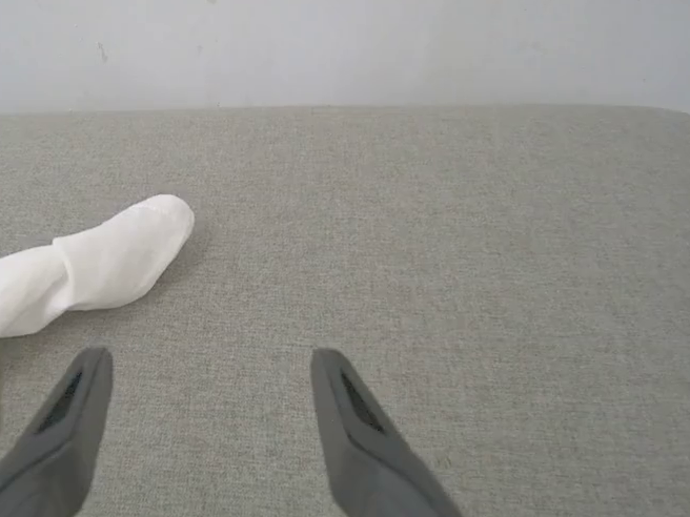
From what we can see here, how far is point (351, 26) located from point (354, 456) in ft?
1.713

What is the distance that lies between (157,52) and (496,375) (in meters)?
0.470

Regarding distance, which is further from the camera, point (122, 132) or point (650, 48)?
point (650, 48)

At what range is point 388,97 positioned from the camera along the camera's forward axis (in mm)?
598

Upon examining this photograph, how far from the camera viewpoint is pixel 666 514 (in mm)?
224

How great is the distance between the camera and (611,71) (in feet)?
1.970

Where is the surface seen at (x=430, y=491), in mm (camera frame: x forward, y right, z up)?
(79, 12, -34)

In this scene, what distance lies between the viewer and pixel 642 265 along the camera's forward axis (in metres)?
0.328

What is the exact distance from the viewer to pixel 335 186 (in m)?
0.353

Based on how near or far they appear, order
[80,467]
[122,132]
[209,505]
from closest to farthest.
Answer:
[80,467]
[209,505]
[122,132]

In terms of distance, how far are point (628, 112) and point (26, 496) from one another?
0.511 meters

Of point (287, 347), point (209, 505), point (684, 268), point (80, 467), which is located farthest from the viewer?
point (684, 268)

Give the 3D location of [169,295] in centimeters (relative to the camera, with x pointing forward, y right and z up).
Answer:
(26.7, -9.3, -2.0)

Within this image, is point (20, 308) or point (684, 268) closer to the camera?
point (20, 308)

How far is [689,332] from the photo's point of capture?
29.5cm

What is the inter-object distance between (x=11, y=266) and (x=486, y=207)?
0.907 ft

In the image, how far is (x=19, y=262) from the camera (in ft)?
0.706

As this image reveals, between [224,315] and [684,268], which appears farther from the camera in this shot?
[684,268]

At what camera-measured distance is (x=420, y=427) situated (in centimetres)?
23.6

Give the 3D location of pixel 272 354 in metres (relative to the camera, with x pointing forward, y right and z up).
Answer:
(0.251, -0.035, -0.047)

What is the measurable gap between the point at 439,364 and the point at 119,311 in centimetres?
16.2

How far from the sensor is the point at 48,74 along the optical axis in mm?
537

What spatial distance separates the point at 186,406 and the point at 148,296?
70 mm
